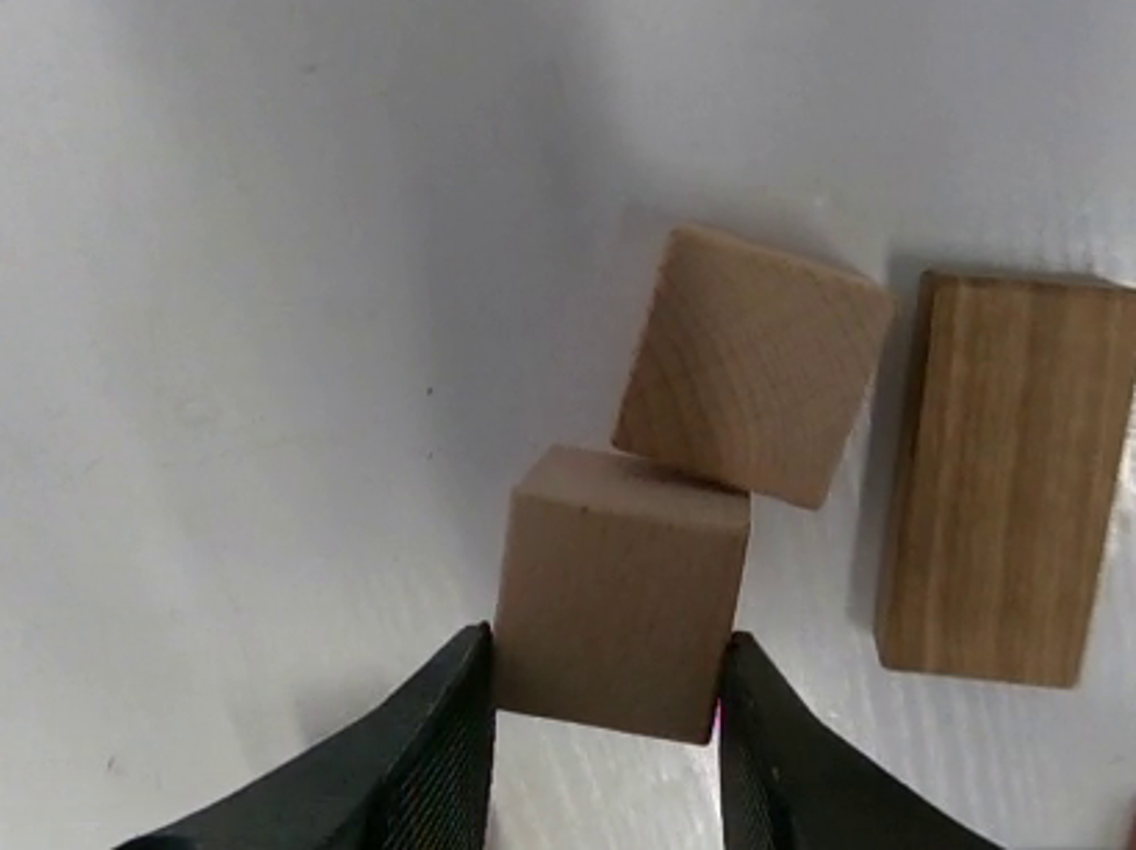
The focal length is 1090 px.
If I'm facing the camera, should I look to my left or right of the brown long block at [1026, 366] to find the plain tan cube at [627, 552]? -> right
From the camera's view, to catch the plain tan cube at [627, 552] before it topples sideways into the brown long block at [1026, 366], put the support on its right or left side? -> right
